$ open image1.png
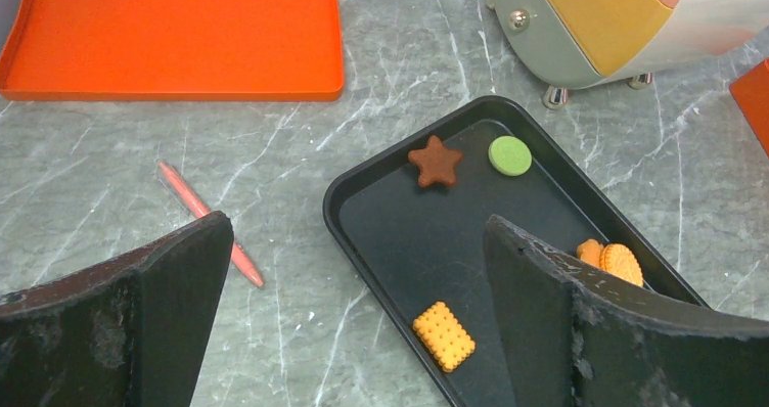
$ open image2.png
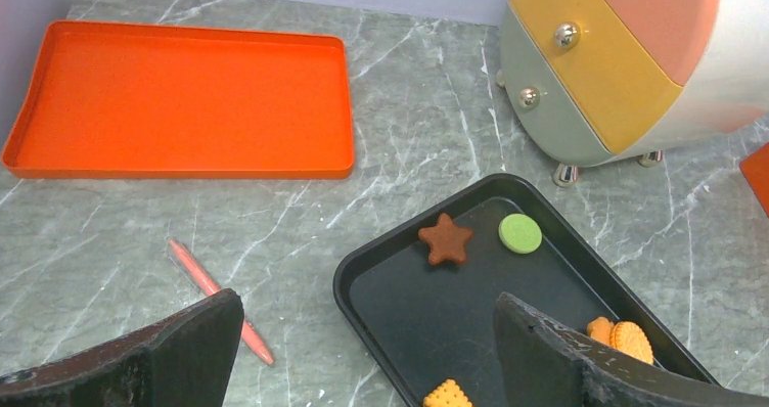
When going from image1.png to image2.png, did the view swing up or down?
up
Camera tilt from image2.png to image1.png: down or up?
down
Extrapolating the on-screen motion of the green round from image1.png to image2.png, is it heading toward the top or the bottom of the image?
the bottom
